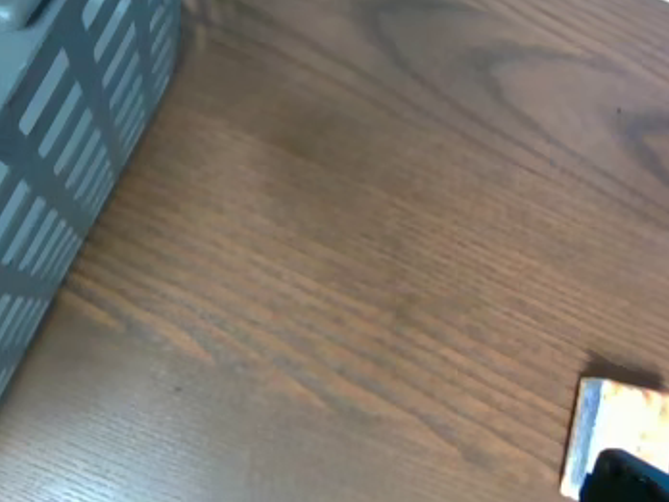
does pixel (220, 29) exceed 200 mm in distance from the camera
Yes

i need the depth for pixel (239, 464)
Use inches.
14.1

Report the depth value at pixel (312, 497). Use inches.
14.3

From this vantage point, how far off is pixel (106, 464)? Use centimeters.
34.1

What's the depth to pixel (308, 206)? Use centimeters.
39.0

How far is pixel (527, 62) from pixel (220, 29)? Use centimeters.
20.8

